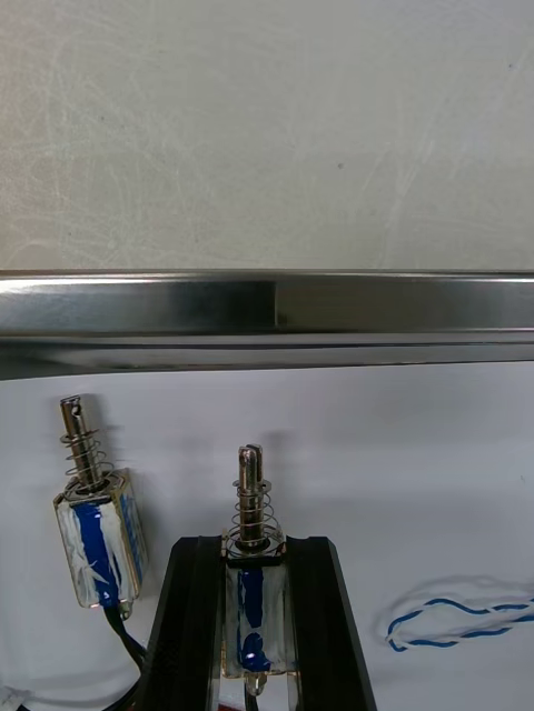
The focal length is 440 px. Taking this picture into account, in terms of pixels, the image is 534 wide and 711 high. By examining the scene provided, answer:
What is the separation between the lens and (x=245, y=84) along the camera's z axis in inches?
4.08

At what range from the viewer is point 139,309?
0.082m

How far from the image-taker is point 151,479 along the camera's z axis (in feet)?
0.390

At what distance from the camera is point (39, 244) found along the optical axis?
0.107 metres

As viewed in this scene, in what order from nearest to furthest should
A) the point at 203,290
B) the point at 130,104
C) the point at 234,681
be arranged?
the point at 203,290 → the point at 130,104 → the point at 234,681

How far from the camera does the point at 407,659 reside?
137 mm

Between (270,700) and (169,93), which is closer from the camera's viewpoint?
(169,93)

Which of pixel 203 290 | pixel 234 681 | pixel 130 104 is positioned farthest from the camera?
pixel 234 681

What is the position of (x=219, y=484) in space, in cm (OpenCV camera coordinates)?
(-1.0, 3.9, 12.1)

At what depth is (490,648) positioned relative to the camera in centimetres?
13.9

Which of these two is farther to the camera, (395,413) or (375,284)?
(395,413)

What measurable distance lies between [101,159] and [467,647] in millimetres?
179

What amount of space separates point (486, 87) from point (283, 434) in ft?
0.340

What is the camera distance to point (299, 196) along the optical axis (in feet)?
0.359

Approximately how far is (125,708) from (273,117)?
6.71 inches

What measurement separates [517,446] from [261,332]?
0.092 m

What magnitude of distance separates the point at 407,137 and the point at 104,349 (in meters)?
0.092

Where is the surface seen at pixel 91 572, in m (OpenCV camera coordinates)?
(-0.040, 0.056, 0.106)

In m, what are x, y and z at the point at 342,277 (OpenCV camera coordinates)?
(0.016, -0.013, 0.084)

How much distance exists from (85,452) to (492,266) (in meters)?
0.118

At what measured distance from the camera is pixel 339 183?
11.0 cm

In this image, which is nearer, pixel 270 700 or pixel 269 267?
pixel 269 267

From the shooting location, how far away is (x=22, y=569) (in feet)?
0.393
